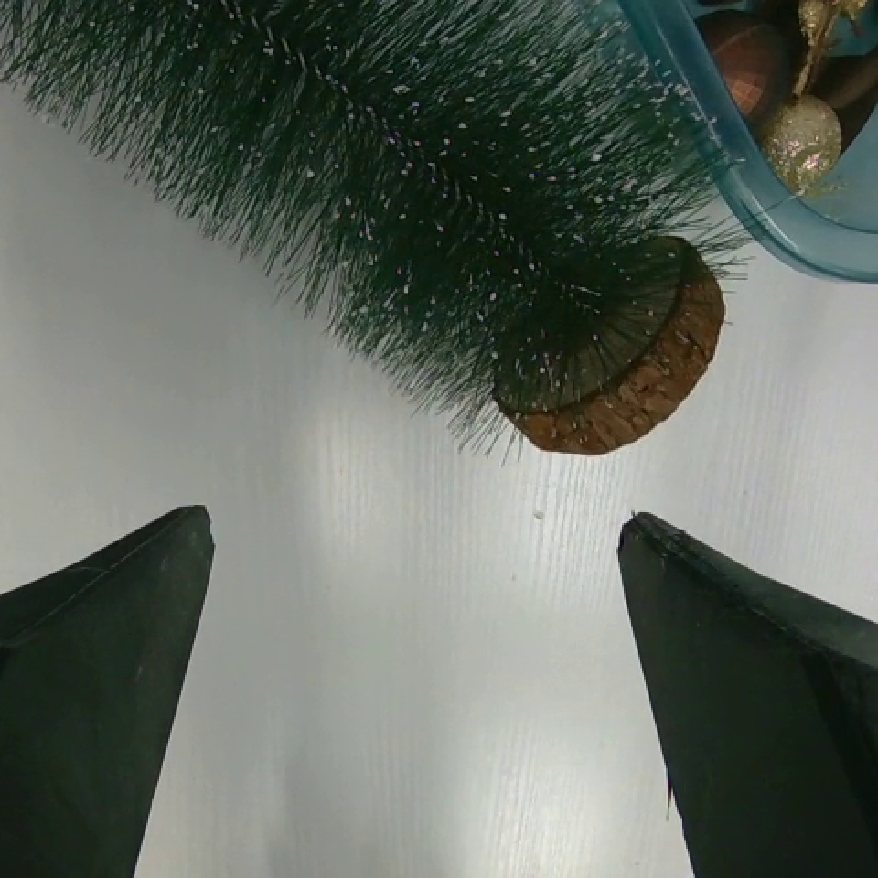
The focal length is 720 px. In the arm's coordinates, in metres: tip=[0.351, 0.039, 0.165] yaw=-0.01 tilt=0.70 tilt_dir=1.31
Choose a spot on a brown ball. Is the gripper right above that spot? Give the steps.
Brown ball: pixel (749, 50)
Spot straight below the gripper: (342, 418)
Gap right in the picture ≈ 0.139 m
Gap up in the picture ≈ 0.131 m
Picture right, in the arm's axes = (cos(yaw), sin(yaw)) = (cos(-0.01), sin(-0.01)) = (1.000, -0.010)
Picture up, in the arm's axes = (-sin(yaw), cos(yaw)) = (0.010, 1.000)
Move = gap right * picture right + gap up * picture up = 0.139 * (1.000, -0.010) + 0.131 * (0.010, 1.000) = (0.140, 0.130) m
Goal = tip + move = (0.351, 0.039) + (0.140, 0.130) = (0.491, 0.169) m
Length of the move = sqrt(0.140^2 + 0.130^2) = 0.191 m
Lined up (within 0.02 m)? 0.191 >= 0.02, so no
